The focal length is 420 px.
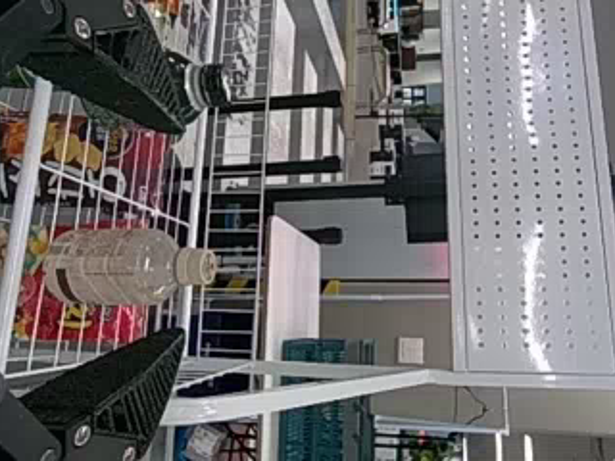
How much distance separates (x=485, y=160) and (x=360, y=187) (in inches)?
38.39

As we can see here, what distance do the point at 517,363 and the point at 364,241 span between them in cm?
180.4

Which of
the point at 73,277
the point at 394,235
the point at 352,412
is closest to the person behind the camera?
the point at 73,277

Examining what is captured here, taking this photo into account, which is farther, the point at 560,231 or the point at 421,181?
the point at 421,181

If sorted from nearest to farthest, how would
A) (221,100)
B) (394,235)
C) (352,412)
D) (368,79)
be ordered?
(221,100)
(352,412)
(394,235)
(368,79)

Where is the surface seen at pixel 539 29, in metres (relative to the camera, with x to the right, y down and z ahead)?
(0.304, -0.264, 0.517)

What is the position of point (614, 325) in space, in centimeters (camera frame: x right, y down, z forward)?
(32.5, 10.1, 41.1)

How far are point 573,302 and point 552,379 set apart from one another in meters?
0.085

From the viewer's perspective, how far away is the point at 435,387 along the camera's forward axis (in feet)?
6.305

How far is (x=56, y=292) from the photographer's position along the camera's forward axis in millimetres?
341

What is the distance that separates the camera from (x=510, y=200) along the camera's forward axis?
1.535 ft

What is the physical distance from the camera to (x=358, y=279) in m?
2.191

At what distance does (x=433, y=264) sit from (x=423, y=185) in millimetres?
814

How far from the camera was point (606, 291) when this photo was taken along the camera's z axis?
41.9 centimetres

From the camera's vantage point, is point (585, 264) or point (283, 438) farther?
point (283, 438)

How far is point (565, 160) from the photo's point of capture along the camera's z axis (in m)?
0.463

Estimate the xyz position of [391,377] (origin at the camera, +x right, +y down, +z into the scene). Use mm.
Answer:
(79, 139, 387)

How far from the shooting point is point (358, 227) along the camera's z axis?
88.77 inches

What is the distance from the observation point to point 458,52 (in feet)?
1.761

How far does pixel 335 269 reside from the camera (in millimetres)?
2239

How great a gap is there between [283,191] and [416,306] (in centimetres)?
97.3

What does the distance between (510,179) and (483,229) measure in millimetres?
69

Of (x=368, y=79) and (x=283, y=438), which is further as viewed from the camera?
(x=368, y=79)
